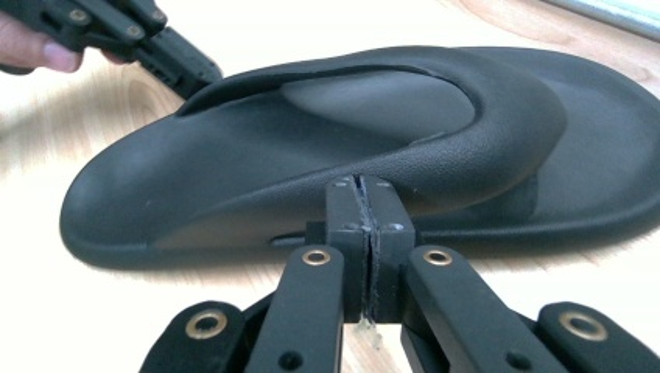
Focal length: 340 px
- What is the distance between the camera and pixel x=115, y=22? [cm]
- 16 cm
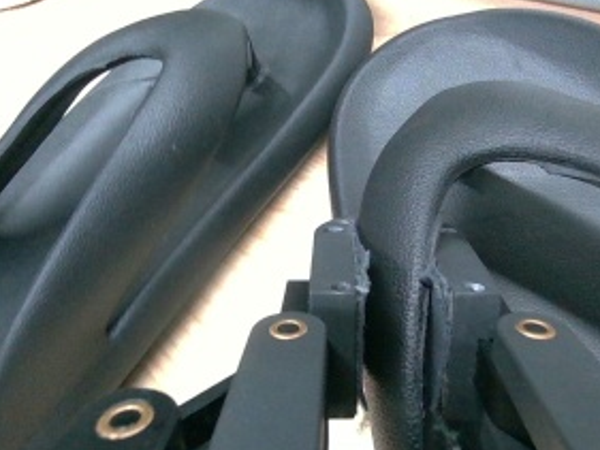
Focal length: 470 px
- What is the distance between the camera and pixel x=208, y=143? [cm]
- 14 cm
